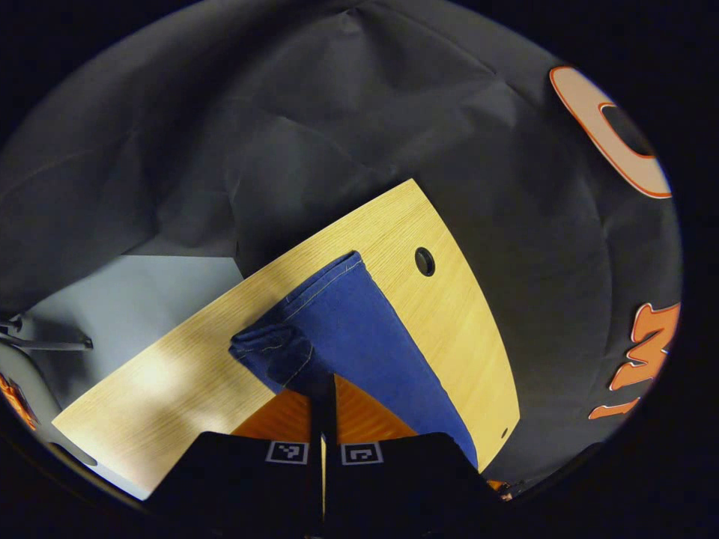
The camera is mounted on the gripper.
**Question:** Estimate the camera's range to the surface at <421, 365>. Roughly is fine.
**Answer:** It's roughly 38cm from the lens.

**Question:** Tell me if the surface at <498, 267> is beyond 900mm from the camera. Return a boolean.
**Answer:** false

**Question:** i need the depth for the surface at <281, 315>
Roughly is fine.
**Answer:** About 26cm.

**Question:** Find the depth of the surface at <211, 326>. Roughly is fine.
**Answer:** Maybe 21cm.

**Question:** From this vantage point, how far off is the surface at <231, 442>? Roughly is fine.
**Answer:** 5cm.

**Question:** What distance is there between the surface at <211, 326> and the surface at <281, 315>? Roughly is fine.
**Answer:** It's about 8cm.

